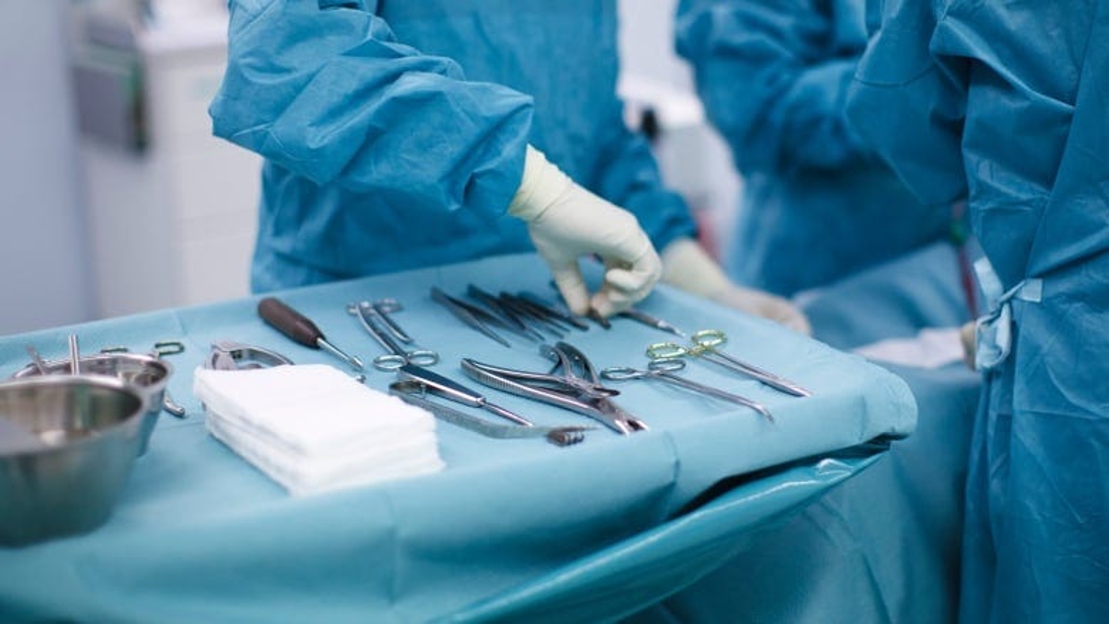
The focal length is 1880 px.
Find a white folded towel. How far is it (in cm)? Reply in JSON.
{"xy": [316, 425], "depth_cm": 146.1}
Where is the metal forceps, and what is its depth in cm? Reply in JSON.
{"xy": [560, 387], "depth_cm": 166.9}
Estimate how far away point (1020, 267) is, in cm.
181.4
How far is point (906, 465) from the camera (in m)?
1.885
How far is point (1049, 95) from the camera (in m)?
1.735
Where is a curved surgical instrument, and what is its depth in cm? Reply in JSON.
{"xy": [680, 381], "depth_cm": 167.6}
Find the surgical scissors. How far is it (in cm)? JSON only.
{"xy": [720, 357], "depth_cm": 174.8}
